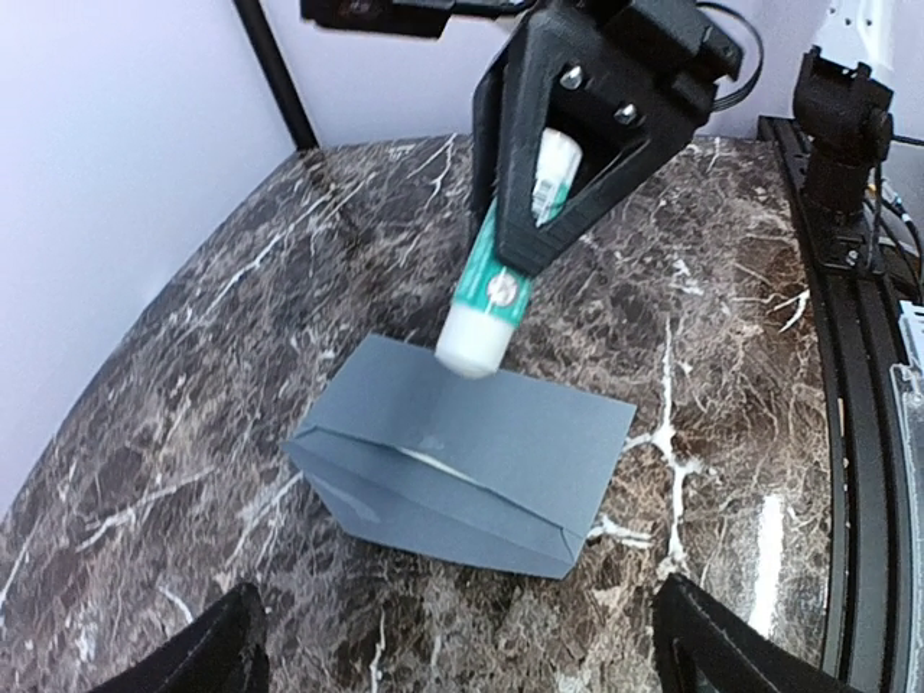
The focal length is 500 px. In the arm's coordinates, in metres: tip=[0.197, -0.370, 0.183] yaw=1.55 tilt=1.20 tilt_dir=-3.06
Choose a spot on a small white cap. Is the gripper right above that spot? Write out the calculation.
Small white cap: pixel (472, 342)
Going straight down, the gripper lands at: (539, 678)
Error right in the image ~ 0.003 m
Error up in the image ~ 0.080 m
Image right, in the arm's axes = (cos(yaw), sin(yaw)) = (cos(1.55), sin(1.55)) = (0.021, 1.000)
Image up, in the arm's axes = (-sin(yaw), cos(yaw)) = (-1.000, 0.021)
Move = error right * image right + error up * image up = 0.003 * (0.021, 1.000) + 0.080 * (-1.000, 0.021) = (-0.080, 0.005) m
New position = tip + move = (0.197, -0.370) + (-0.080, 0.005) = (0.117, -0.365) m
Length of the move = sqrt((-0.080)**2 + 0.005**2) = 0.080 m
Lined up (within 0.02 m)? 0.080 >= 0.02, so no
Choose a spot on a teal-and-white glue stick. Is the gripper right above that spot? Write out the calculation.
Teal-and-white glue stick: pixel (493, 292)
Going straight down, the gripper lands at: (539, 678)
Error right in the image ~ 0.012 m (measured in the arm's xy plane; from this camera angle, the point appears left of the landing spot)
Error up in the image ~ 0.091 m
Image right, in the arm's axes = (cos(yaw), sin(yaw)) = (cos(1.55), sin(1.55)) = (0.021, 1.000)
Image up, in the arm's axes = (-sin(yaw), cos(yaw)) = (-1.000, 0.021)
Move = error right * image right + error up * image up = 0.012 * (0.021, 1.000) + 0.091 * (-1.000, 0.021) = (-0.091, 0.014) m
New position = tip + move = (0.197, -0.370) + (-0.091, 0.014) = (0.106, -0.356) m
Length of the move = sqrt((-0.091)**2 + 0.014**2) = 0.092 m
Lined up (within 0.02 m)? 0.092 >= 0.02, so no
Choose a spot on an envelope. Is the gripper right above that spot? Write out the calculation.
Envelope: pixel (485, 472)
Going straight down, the gripper lands at: (539, 678)
Error right in the image ~ -0.023 m
Error up in the image ~ 0.125 m
Image right, in the arm's axes = (cos(yaw), sin(yaw)) = (cos(1.55), sin(1.55)) = (0.021, 1.000)
Image up, in the arm's axes = (-sin(yaw), cos(yaw)) = (-1.000, 0.021)
Move = error right * image right + error up * image up = -0.023 * (0.021, 1.000) + 0.125 * (-1.000, 0.021) = (-0.125, -0.020) m
New position = tip + move = (0.197, -0.370) + (-0.125, -0.020) = (0.072, -0.390) m
Length of the move = sqrt((-0.125)**2 + (-0.020)**2) = 0.127 m
Lined up (within 0.02 m)? 0.127 >= 0.02, so no
